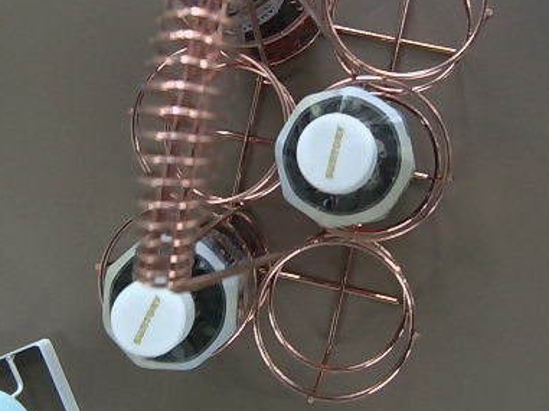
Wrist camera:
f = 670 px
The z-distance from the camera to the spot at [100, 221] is 0.503m.
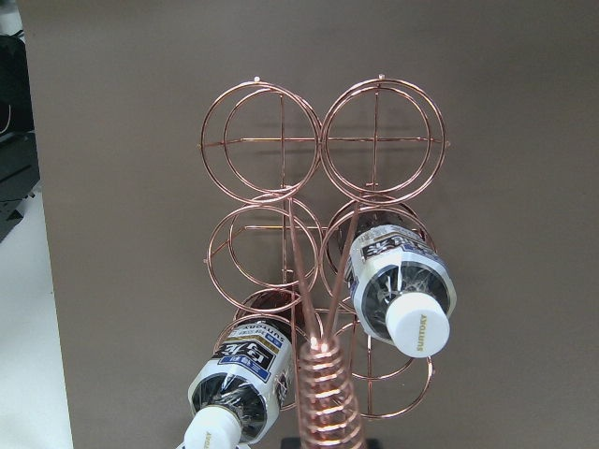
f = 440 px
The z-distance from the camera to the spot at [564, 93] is 0.394m.
